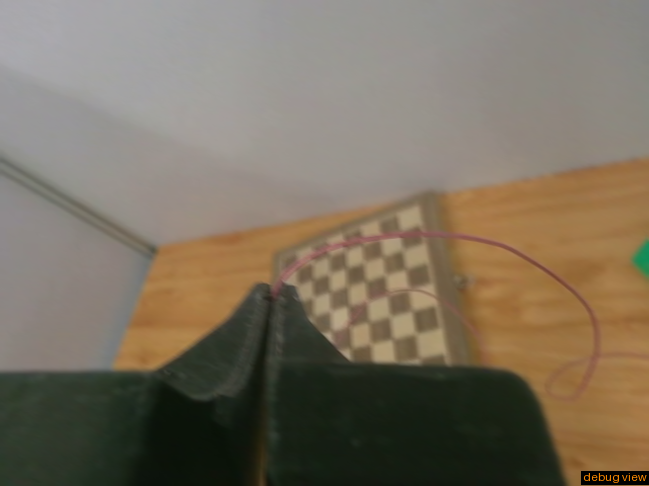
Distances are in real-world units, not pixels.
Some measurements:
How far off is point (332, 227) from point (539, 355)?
36.8 centimeters
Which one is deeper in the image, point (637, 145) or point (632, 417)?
point (637, 145)
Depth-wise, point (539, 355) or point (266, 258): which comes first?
point (539, 355)
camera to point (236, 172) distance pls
70.1 centimeters
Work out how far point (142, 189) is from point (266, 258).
27.5 centimeters
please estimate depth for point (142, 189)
80.7 centimeters
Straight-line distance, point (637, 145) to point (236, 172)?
52.7 centimeters
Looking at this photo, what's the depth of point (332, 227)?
74.0 centimeters
